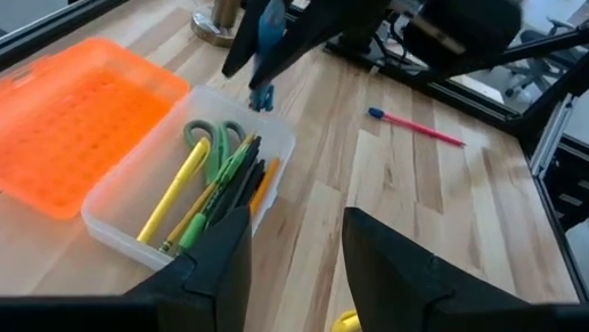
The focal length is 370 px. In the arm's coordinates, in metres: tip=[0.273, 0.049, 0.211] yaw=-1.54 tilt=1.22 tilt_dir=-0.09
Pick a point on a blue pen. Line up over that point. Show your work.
Blue pen: at (269, 39)
Going straight down, the gripper lands: below the picture
Error right in the picture ~ -0.011 m
Error up in the picture ~ 0.117 m
Picture right, in the arm's axes = (cos(yaw), sin(yaw)) = (cos(-1.54), sin(-1.54)) = (0.031, -1.000)
Picture up, in the arm's axes = (-sin(yaw), cos(yaw)) = (1.000, 0.031)
Move = error right * picture right + error up * picture up = -0.011 * (0.031, -1.000) + 0.117 * (1.000, 0.031) = (0.117, 0.015) m
New position = tip + move = (0.273, 0.049) + (0.117, 0.015) = (0.390, 0.064) m
Length of the move = sqrt(0.117**2 + 0.015**2) = 0.118 m
Already lined up (within 0.02 m)? 0.118 >= 0.02, so no
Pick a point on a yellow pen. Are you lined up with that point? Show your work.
Yellow pen: at (170, 193)
Going straight down, the gripper lands: below the picture
Error right in the picture ~ -0.049 m
Error up in the picture ~ 0.170 m
Picture right, in the arm's axes = (cos(yaw), sin(yaw)) = (cos(-1.54), sin(-1.54)) = (0.031, -1.000)
Picture up, in the arm's axes = (-sin(yaw), cos(yaw)) = (1.000, 0.031)
Move = error right * picture right + error up * picture up = -0.049 * (0.031, -1.000) + 0.170 * (1.000, 0.031) = (0.168, 0.054) m
New position = tip + move = (0.273, 0.049) + (0.168, 0.054) = (0.441, 0.103) m
Length of the move = sqrt(0.168**2 + 0.054**2) = 0.176 m
Lined up (within 0.02 m)? 0.176 >= 0.02, so no
